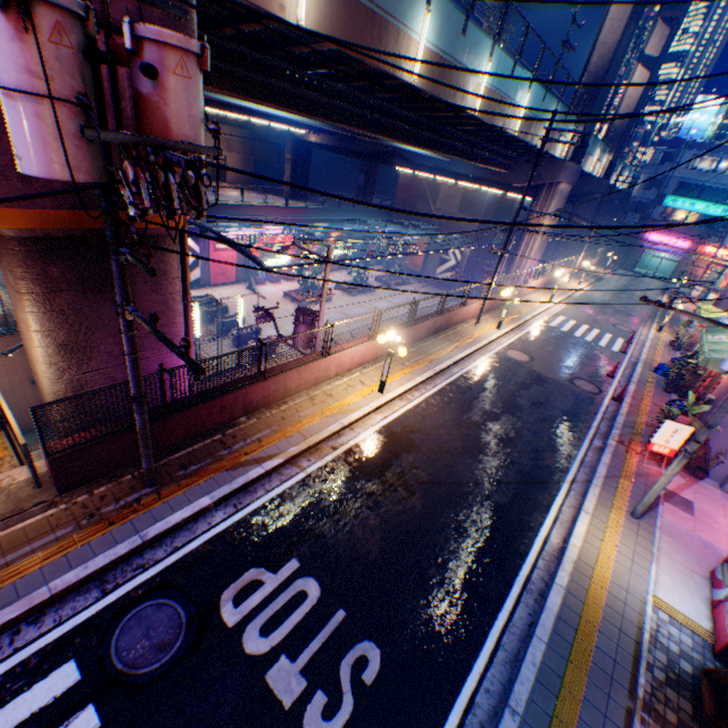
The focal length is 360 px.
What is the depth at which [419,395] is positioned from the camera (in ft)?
43.9

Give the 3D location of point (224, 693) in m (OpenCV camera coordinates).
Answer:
(-2.07, 4.88, 5.39)

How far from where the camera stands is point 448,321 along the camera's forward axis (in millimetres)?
18531

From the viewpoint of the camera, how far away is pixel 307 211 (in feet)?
124

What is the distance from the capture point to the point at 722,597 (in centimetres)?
767

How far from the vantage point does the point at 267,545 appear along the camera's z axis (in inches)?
293

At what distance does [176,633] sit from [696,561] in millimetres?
11565

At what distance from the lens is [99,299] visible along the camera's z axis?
7.71 metres

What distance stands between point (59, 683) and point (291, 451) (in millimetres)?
5478

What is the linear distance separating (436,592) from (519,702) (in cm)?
198

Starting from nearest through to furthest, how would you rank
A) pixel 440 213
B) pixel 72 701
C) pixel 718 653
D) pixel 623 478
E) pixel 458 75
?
pixel 72 701 → pixel 718 653 → pixel 623 478 → pixel 458 75 → pixel 440 213

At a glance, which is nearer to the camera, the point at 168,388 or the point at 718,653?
the point at 718,653

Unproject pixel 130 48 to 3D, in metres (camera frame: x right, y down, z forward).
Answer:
(-2.56, -3.46, 3.99)

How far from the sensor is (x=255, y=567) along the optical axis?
7.04 metres

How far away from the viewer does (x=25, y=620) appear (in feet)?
18.6

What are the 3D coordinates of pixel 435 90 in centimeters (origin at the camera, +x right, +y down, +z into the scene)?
(265, -1019, 1356)

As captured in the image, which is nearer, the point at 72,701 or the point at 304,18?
the point at 72,701

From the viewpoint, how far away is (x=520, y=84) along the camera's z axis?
17.9 m

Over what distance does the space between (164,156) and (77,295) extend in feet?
18.3

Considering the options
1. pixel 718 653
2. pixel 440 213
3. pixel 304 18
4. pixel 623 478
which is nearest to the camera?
pixel 718 653

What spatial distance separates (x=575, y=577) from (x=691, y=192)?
5954 cm

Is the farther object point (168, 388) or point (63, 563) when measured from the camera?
point (168, 388)

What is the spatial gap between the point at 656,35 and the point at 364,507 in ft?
154
